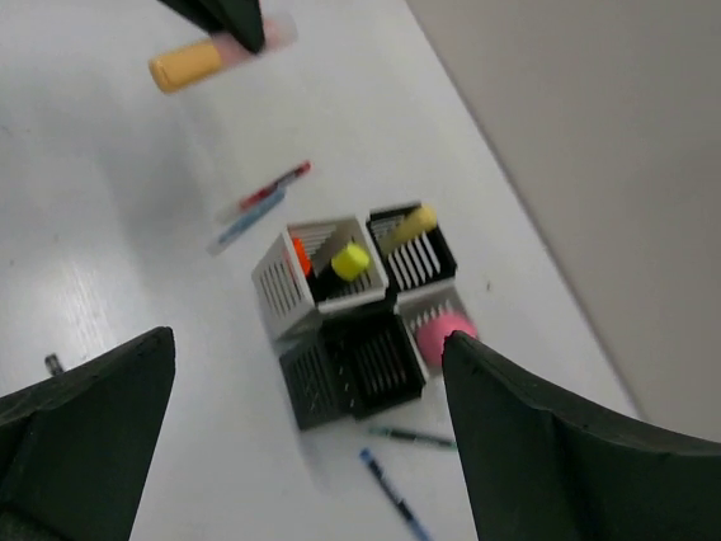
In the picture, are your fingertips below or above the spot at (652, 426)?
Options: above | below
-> above
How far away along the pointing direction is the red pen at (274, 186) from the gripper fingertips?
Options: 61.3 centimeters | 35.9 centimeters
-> 35.9 centimeters
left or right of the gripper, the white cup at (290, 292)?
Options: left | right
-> left
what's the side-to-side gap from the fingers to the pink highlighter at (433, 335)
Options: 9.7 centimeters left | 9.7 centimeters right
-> 9.7 centimeters right
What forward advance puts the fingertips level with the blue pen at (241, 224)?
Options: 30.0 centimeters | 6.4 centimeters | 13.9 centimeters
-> 30.0 centimeters
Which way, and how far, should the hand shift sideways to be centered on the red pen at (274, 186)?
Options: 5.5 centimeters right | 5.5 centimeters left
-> 5.5 centimeters left
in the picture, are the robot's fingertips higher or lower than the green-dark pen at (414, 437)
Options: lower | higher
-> higher
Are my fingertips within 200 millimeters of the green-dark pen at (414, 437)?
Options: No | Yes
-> No
